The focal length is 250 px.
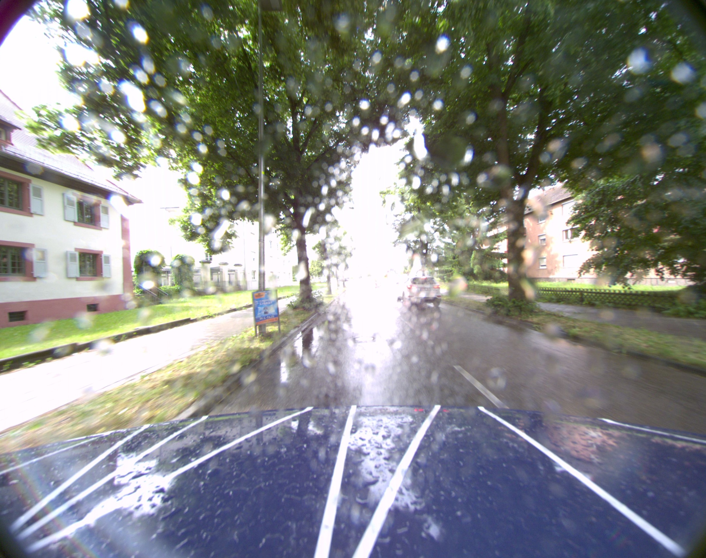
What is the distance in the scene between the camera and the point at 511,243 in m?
8.96

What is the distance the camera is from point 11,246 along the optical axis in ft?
35.5

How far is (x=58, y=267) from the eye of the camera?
1252cm

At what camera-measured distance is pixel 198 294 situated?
23.1 m

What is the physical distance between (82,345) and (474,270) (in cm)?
3407

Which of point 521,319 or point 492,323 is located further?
point 492,323

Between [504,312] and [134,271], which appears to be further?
[134,271]

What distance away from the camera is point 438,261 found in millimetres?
22123

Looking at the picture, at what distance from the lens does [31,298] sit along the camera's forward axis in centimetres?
1144

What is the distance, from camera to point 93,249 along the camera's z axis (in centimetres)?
1419

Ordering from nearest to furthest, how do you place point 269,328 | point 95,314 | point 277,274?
1. point 269,328
2. point 95,314
3. point 277,274

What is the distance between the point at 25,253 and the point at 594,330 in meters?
22.2

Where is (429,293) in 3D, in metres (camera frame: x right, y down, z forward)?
(3.45, 0.53, 11.40)

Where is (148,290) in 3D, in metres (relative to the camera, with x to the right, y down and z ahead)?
(-14.81, 0.61, 17.86)

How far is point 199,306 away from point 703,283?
22.4m

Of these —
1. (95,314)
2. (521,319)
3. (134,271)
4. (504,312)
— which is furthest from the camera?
(134,271)

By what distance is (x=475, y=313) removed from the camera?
1095 cm

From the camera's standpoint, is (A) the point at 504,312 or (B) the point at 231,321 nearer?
(A) the point at 504,312

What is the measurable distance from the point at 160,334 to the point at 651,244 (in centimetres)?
2226

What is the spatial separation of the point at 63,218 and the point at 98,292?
13.8 feet

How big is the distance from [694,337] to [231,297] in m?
24.9

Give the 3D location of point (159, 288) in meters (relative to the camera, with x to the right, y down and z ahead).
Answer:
(-14.68, 0.47, 18.66)

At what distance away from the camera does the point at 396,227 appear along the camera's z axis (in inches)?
850
